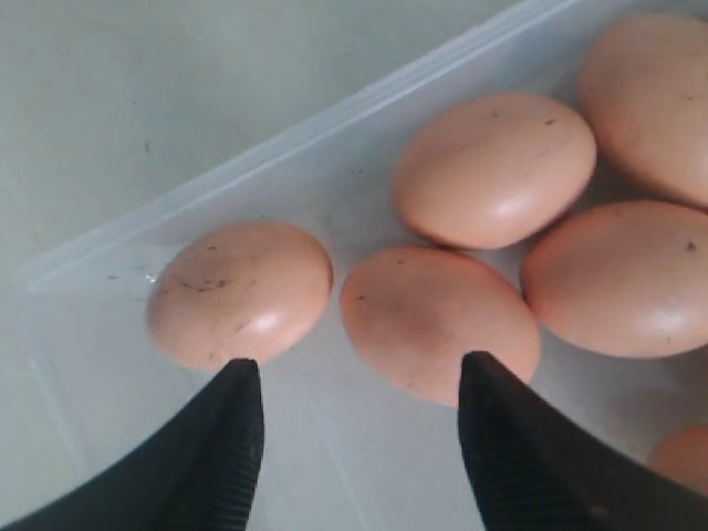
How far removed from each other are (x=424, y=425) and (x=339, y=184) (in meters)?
0.09

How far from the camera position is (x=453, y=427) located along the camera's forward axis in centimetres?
18.9

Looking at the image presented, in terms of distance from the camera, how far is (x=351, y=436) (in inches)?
7.60

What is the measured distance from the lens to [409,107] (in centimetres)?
19.0

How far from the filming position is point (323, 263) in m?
0.17

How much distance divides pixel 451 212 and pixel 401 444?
9.1 centimetres

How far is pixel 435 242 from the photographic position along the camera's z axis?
15.7 cm

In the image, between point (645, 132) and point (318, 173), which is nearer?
point (645, 132)

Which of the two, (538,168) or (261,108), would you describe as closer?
(538,168)

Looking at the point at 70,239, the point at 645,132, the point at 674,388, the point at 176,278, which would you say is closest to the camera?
the point at 645,132

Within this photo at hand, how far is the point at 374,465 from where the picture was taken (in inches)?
7.57

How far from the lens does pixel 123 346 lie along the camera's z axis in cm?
20.3

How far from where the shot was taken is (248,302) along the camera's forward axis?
152 millimetres

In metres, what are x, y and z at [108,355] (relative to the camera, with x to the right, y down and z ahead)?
(-0.090, 0.041, 0.203)

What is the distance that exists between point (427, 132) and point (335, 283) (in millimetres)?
67

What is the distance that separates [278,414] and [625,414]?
0.12m

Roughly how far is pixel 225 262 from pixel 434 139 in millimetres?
68

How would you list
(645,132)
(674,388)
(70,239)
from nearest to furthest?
(645,132), (674,388), (70,239)

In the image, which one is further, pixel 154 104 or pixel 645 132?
pixel 154 104

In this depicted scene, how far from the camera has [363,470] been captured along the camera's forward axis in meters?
0.19

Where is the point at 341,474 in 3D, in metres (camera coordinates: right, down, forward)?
(-0.004, 0.081, 0.193)

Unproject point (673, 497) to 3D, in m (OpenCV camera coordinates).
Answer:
(0.038, 0.030, 0.066)

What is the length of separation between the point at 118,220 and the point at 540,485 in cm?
17.5
